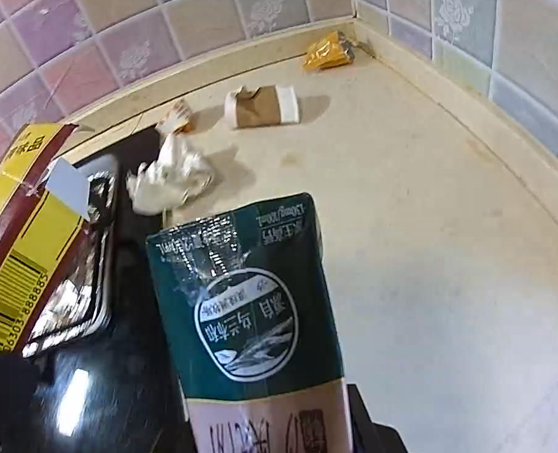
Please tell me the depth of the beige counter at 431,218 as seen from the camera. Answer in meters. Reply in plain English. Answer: It's about 0.281 m away.
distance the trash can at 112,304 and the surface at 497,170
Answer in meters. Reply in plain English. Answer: I can't spot any trash can.
